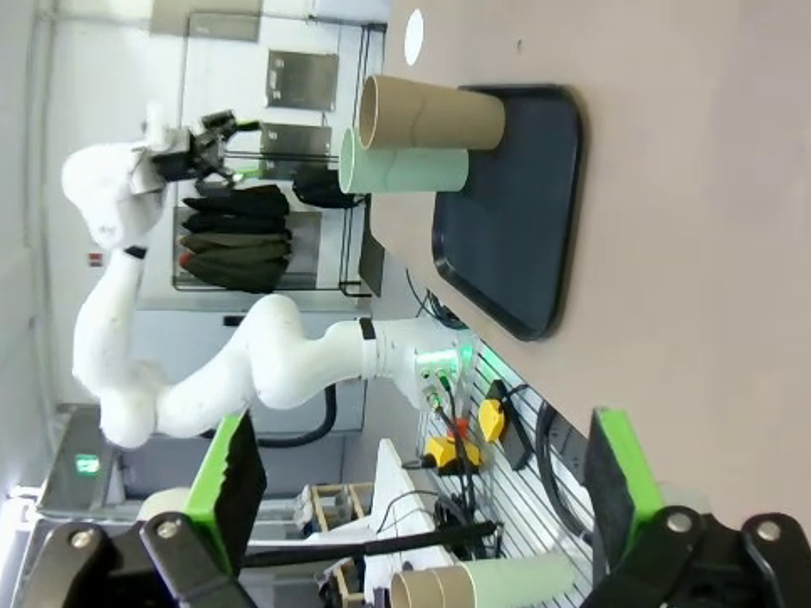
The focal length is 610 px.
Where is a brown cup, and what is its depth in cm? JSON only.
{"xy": [402, 111], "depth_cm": 63.6}
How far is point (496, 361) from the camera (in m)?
1.020
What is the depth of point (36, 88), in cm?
351.1
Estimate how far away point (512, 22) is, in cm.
66.9
